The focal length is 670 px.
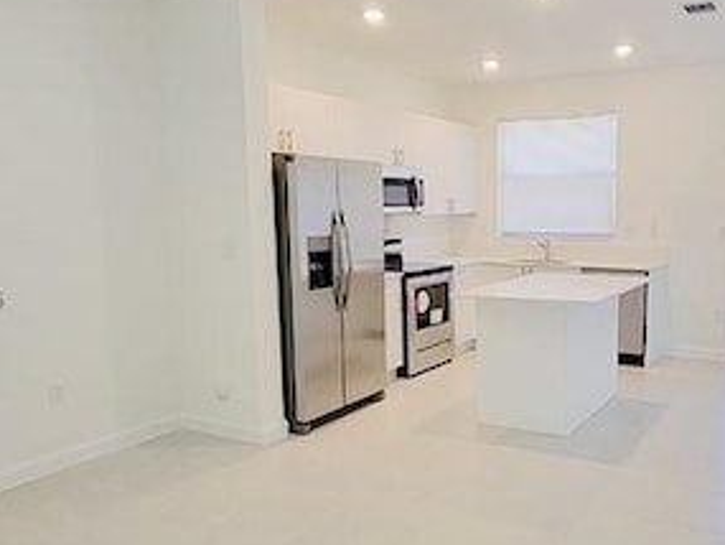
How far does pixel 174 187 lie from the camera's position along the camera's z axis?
4.54 meters

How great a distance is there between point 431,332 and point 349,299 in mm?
1435

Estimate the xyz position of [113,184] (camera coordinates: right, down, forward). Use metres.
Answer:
(-1.40, -0.51, 4.33)

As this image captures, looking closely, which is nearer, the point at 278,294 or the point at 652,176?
the point at 278,294

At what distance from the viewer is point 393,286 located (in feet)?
18.1

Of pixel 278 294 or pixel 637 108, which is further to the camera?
pixel 637 108

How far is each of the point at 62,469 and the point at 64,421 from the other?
267mm

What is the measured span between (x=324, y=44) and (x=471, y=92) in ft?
7.08

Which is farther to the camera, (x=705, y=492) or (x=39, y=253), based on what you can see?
(x=39, y=253)

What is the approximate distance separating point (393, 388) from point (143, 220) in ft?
7.29

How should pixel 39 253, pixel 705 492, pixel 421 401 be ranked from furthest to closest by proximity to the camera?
pixel 421 401 > pixel 39 253 > pixel 705 492

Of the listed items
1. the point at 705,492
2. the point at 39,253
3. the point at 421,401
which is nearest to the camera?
the point at 705,492

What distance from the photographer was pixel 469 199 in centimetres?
706

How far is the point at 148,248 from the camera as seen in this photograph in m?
4.52

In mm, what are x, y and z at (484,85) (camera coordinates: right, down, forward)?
(1341, -1963, 7009)

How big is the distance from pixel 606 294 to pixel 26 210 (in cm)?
333

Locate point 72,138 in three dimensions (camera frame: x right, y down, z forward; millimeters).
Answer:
(-1546, -732, 4135)

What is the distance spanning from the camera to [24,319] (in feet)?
13.1

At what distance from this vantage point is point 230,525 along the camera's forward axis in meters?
3.23

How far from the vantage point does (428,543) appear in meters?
2.90

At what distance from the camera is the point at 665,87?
5898 mm

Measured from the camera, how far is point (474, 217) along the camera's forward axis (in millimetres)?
7302

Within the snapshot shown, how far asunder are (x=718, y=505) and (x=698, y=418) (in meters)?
1.36
